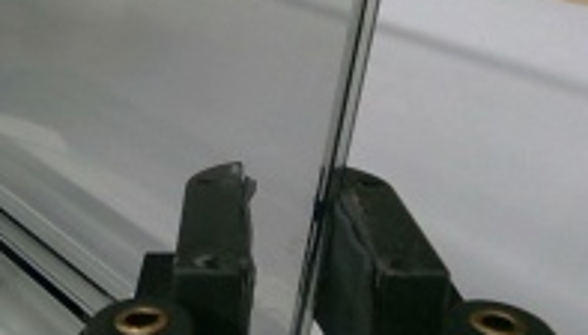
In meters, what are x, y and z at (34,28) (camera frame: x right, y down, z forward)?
(-0.058, -0.031, 0.139)

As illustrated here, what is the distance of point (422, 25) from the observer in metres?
0.24

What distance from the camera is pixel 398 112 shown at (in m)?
0.22

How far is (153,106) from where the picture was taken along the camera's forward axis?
109 mm

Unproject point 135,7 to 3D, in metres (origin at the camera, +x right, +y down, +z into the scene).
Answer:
(-0.026, -0.026, 0.105)

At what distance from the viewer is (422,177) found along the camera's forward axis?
199 mm

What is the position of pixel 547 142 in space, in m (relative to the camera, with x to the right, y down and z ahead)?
(0.073, -0.007, 0.200)

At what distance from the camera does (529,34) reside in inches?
9.02

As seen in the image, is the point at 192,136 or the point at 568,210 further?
the point at 568,210

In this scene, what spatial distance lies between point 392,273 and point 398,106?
152 millimetres

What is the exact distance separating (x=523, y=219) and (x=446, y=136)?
0.04 metres

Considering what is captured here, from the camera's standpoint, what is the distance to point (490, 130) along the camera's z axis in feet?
0.68

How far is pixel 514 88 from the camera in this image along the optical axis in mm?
215

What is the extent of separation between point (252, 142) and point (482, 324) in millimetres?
41

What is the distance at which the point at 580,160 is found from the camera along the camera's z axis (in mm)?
194

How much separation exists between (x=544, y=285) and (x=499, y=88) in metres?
0.07

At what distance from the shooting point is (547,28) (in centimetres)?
22.9

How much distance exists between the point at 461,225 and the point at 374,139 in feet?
0.14
